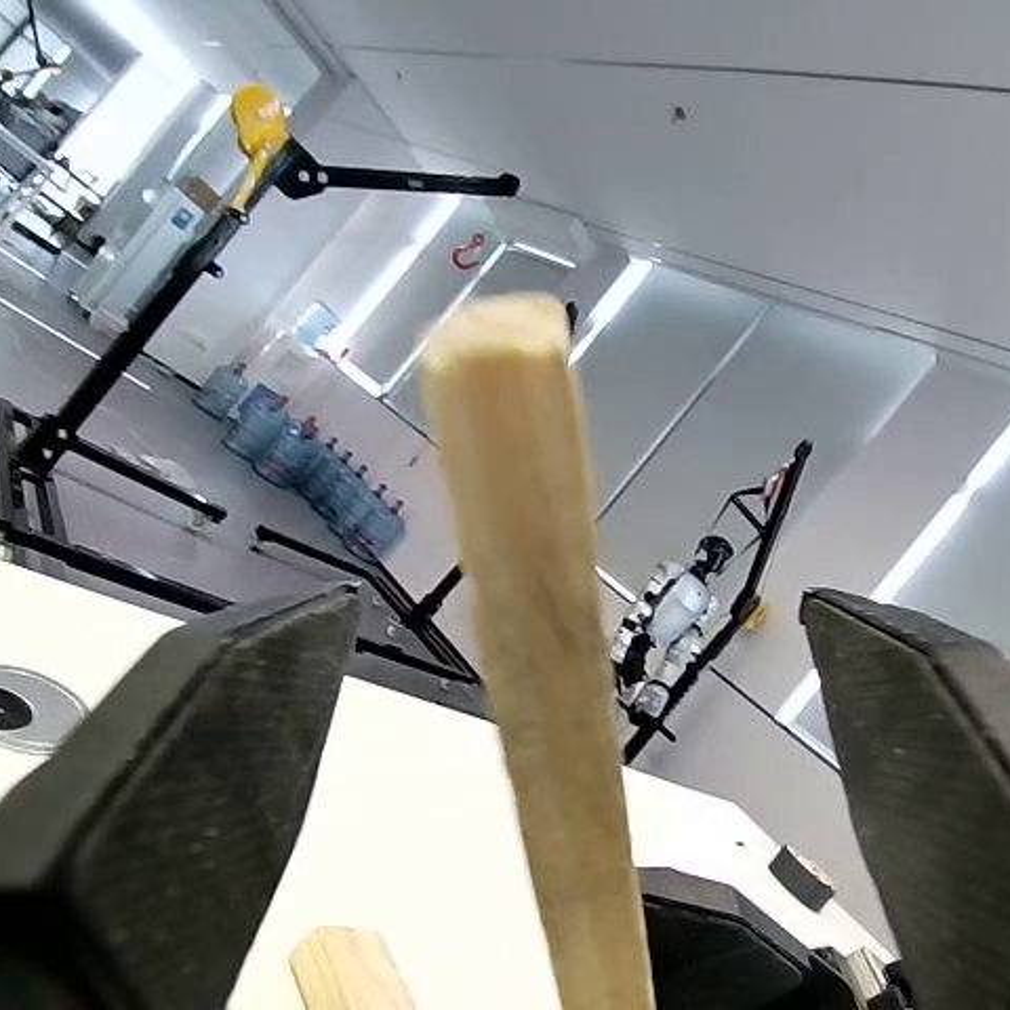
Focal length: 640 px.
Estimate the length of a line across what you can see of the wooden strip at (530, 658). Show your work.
Real span ≈ 1.3 cm
Edge pixels: (484, 666), (605, 647)
Span in the image = √((605 − 484)² + (666 − 647)²) = 122 px
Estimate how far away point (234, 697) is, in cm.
6.6
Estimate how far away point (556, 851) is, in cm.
7.5
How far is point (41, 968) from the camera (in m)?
0.045
